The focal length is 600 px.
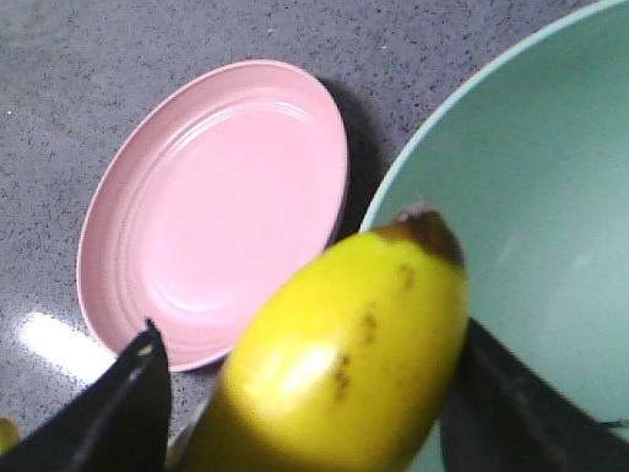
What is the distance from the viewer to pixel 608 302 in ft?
0.752

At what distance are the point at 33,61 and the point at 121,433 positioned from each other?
24.55 inches

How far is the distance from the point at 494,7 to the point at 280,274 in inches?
7.34

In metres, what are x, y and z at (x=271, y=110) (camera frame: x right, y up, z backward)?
(-0.027, 0.079, -0.374)

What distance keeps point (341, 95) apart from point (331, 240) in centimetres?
10.5

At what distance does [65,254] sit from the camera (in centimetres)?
43.7

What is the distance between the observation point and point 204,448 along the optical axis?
0.314 ft

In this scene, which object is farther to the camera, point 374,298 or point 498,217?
point 498,217

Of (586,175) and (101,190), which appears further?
(101,190)

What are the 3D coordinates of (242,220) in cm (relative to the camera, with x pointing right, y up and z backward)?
(-4.3, 1.0, -35.7)

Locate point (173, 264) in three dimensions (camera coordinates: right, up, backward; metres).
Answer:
(-0.088, -0.018, -0.373)

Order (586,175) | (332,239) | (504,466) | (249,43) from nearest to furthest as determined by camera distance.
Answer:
(504,466) → (586,175) → (332,239) → (249,43)

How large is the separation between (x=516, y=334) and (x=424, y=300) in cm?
15.0

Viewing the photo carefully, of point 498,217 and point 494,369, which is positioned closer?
point 494,369

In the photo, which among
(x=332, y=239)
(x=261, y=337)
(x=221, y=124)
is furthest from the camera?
(x=221, y=124)

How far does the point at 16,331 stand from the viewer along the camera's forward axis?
1.401 feet

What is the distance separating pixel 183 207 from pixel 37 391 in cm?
15.1

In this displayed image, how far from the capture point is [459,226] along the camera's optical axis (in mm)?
221

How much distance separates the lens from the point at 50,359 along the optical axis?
1.296 feet

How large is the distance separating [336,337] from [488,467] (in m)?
0.026

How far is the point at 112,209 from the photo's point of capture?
409 millimetres

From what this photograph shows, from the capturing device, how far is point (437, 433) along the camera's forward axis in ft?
0.569

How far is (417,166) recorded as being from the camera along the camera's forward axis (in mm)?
205
